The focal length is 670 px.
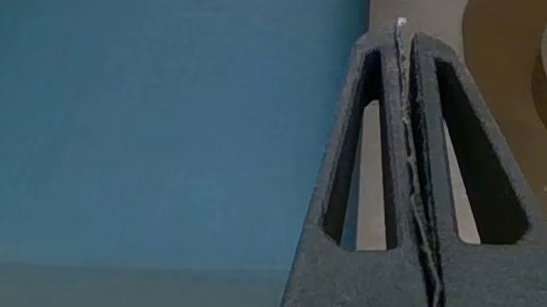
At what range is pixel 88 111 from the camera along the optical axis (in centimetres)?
66.7

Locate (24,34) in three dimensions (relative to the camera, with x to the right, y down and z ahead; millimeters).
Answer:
(-267, -130, 737)

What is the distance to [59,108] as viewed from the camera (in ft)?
2.204

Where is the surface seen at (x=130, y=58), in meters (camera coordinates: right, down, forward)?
(-0.147, -0.101, 0.705)

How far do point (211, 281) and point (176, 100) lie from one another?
188 millimetres

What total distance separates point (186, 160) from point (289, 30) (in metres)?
0.191

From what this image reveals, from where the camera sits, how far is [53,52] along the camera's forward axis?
0.717 metres

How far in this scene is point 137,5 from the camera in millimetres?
752

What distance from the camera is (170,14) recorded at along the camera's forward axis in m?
0.740

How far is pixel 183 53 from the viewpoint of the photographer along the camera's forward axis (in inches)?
27.73

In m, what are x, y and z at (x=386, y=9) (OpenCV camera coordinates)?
(0.247, -0.315, 1.422)

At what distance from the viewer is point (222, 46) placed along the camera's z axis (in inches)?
27.84

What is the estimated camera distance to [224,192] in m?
0.602

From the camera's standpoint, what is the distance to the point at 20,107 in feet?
2.216

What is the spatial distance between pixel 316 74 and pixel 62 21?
11.46 inches

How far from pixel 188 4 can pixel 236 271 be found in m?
0.327

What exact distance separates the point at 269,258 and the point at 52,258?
0.178 metres
